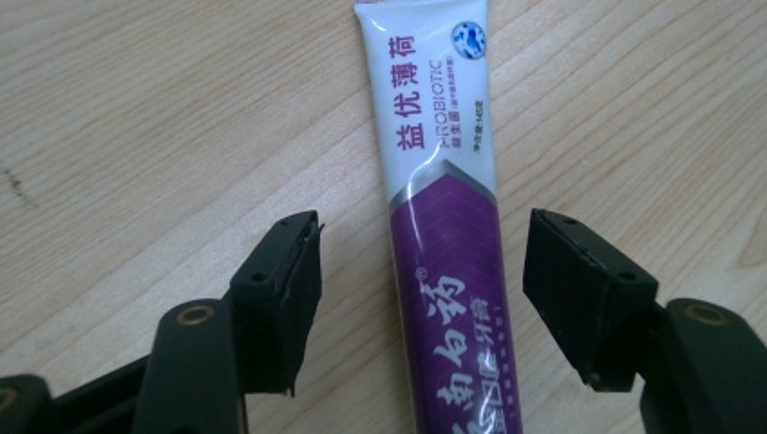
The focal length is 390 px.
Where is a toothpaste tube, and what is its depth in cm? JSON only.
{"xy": [424, 35], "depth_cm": 12.4}
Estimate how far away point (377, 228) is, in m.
0.13
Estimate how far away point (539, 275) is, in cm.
9.2
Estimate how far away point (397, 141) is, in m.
0.12
